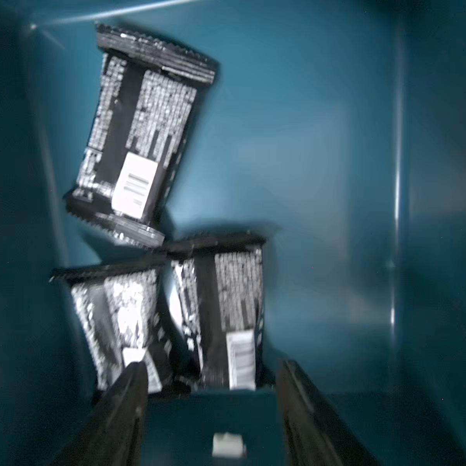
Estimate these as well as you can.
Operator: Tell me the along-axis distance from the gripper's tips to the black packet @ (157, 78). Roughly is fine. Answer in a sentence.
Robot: In the gripper's forward direction, the gap from the tips to the black packet @ (157, 78) measures 7 centimeters.
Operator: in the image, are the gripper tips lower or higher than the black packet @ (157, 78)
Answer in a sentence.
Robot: In the image, the gripper tips appear lower than the black packet @ (157, 78).
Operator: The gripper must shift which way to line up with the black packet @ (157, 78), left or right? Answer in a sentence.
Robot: To bring the tool in line with the black packet @ (157, 78), nudge it left.
